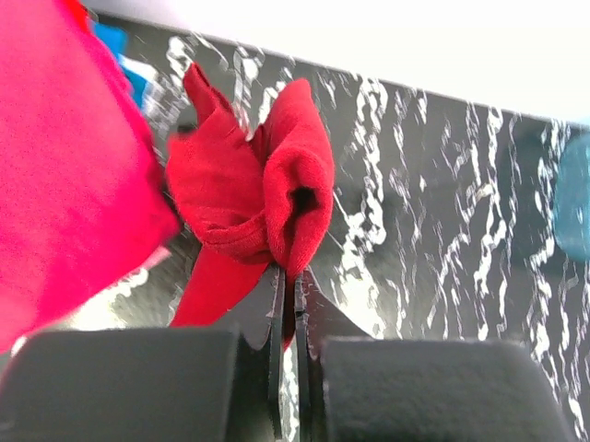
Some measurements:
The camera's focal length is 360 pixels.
From the viewpoint of this photo, the spot at [160, 240] is 28 cm away.
Of the spot at [502, 142] and the spot at [76, 146], the one sitting further away is the spot at [502, 142].
From the lens, the spot at [19, 273] is about 21 cm away.
Looking through the camera, the spot at [312, 149] is about 13 cm away.
By my estimate, the spot at [122, 111] is 23 cm from the camera.
The distance from the spot at [19, 273] to the spot at [312, 149] is 20 cm.
The distance between the lens and the spot at [356, 261] is 45 cm.
